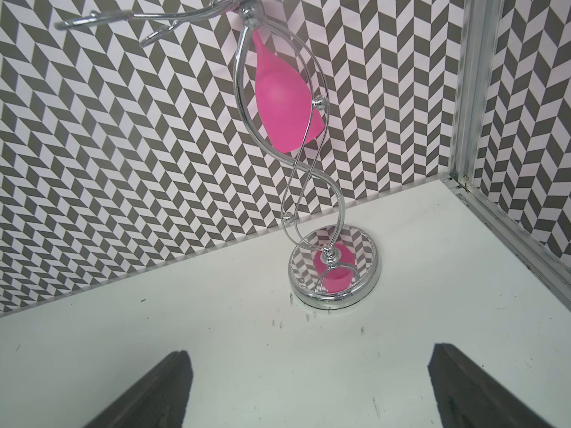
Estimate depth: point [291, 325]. Roughly 34.5 cm
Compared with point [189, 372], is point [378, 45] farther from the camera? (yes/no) Yes
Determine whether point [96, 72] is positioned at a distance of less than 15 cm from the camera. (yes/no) No
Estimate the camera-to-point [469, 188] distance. Roughly 45.0 cm
